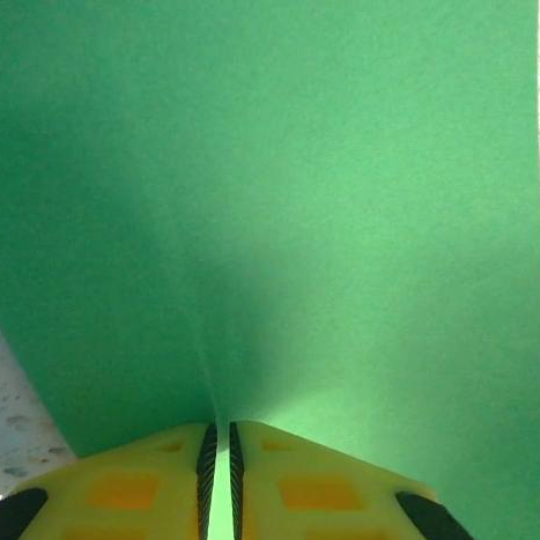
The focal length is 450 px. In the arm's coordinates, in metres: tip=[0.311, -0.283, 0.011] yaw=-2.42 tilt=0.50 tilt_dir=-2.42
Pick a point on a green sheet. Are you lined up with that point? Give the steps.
Green sheet: at (261, 211)
Going straight down, the gripper lands at: (218, 440)
Error right in the image ≈ 0.008 m
Error up in the image ≈ 0.048 m
Image right, in the arm's axes = (cos(yaw), sin(yaw)) = (cos(-2.42), sin(-2.42)) = (-0.751, -0.661)
Image up, in the arm's axes = (-sin(yaw), cos(yaw)) = (0.661, -0.751)
Move = error right × image right + error up × image up = 0.008 × (-0.751, -0.661) + 0.048 × (0.661, -0.751) = (0.026, -0.041) m
New position = tip + move = (0.311, -0.283) + (0.026, -0.041) = (0.337, -0.324) m
Distance to move = √(0.026² + (-0.041)²) = 0.049 m
Lined up (within 0.02 m)? 0.049 ≥ 0.02, so no
